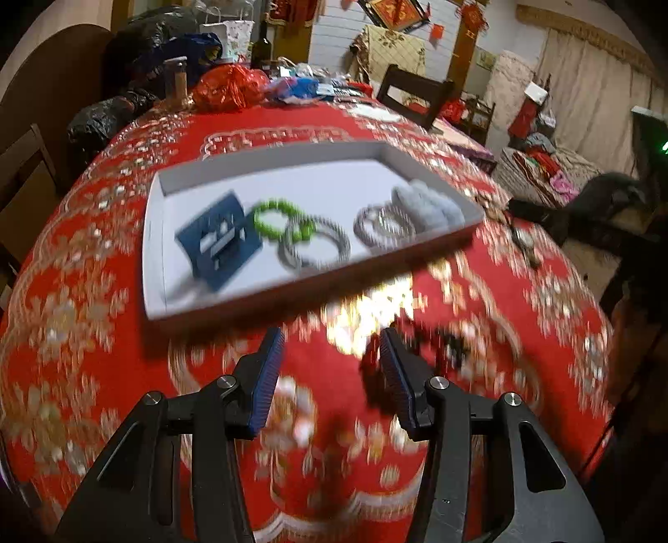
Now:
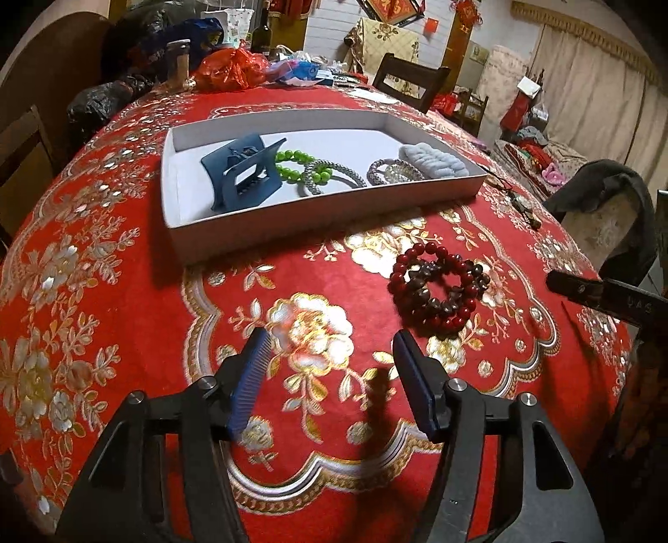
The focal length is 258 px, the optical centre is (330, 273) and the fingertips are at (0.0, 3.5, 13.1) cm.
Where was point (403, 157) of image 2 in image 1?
[396, 200]
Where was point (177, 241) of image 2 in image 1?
[158, 322]
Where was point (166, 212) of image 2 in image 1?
[146, 294]
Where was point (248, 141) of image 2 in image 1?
[225, 208]
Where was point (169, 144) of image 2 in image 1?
[155, 191]
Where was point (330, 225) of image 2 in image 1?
[307, 295]
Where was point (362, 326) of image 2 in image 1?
[327, 409]
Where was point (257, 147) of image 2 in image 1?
[234, 216]
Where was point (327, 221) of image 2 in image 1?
[304, 292]
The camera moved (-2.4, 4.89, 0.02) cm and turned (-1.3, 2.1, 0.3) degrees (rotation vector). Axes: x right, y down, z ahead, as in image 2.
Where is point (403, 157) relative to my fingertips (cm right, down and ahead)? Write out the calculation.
Same point in image 1: (396, 200)
Lens distortion: too large to triangulate
Depth ≈ 27.8 cm
Right of the camera ≈ 8.9 cm
Down from the camera ≈ -13.9 cm
From the fingertips = (right, down, depth) - fingertips = (8.9, -13.9, 27.8) - (0.0, 3.5, 13.1) = (8.9, -17.4, 14.7) cm
Between the fingers? no
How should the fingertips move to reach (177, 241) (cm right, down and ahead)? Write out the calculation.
Same point in image 1: (158, 322)
Lens distortion: too large to triangulate
Depth ≈ 13.2 cm
Right of the camera ≈ -9.0 cm
Down from the camera ≈ -1.9 cm
From the fingertips = (right, down, depth) - fingertips = (-9.0, -1.9, 13.2) - (0.0, 3.5, 13.1) = (-9.0, -5.4, 0.1) cm
Between the fingers? no
